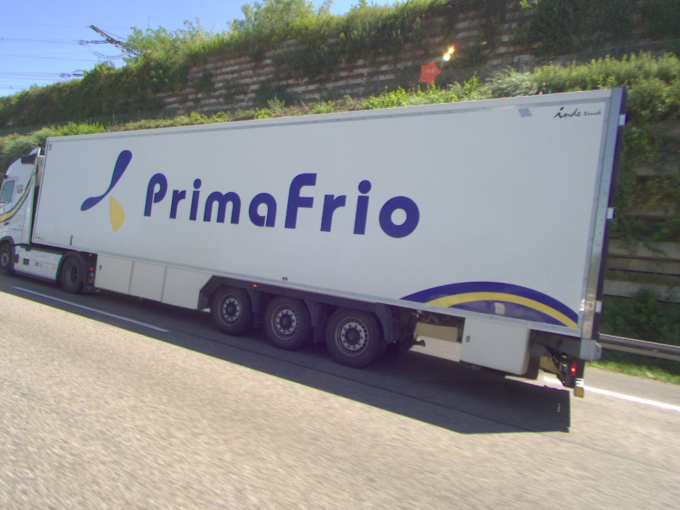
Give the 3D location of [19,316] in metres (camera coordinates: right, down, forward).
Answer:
(-5.53, 1.02, 6.94)

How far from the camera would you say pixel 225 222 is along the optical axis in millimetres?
8041

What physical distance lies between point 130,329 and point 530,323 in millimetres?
6317

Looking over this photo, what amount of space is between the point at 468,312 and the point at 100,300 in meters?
8.73

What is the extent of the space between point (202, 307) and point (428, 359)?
14.9ft

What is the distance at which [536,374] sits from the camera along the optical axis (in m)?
5.38

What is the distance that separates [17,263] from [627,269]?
1465 cm

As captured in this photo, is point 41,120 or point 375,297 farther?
point 41,120

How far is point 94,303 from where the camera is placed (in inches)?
373

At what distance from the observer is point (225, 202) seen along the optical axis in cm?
814

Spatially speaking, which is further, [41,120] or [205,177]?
[41,120]

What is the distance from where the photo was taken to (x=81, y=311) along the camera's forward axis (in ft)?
26.8

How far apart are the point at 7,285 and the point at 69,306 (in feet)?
11.6

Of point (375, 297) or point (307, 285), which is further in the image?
point (307, 285)

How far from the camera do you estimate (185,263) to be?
8.53 metres

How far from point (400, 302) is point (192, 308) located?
14.5ft

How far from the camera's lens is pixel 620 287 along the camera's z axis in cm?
517

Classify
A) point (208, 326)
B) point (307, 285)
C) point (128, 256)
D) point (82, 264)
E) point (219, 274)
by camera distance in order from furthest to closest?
point (82, 264)
point (128, 256)
point (208, 326)
point (219, 274)
point (307, 285)

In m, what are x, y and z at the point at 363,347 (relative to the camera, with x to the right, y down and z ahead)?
(0.36, 1.41, 6.63)

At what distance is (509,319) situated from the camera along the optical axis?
5.52 meters

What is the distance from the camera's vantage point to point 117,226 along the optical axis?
968cm

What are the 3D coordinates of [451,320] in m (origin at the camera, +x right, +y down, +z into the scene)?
(1.65, 0.94, 6.36)

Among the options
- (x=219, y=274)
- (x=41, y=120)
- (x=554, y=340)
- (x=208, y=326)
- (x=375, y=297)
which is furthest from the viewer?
(x=41, y=120)
